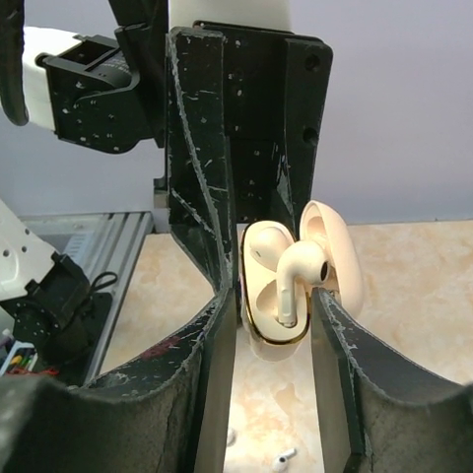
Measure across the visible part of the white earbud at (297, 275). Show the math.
True span ≈ 2.5 cm
Opposite edges: (278, 305), (319, 245)
Span in pixels = √((319 - 278)² + (305 - 245)²) = 73 px
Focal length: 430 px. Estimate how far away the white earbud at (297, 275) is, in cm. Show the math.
Depth = focal length × true span / span in pixels = 430 × 2.5 / 73 = 14.7 cm
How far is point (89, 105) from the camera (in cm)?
28.6
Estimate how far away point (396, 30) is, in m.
0.616
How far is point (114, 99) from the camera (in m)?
0.279
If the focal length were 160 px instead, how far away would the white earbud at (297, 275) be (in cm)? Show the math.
Depth = focal length × true span / span in pixels = 160 × 2.5 / 73 = 5.5 cm
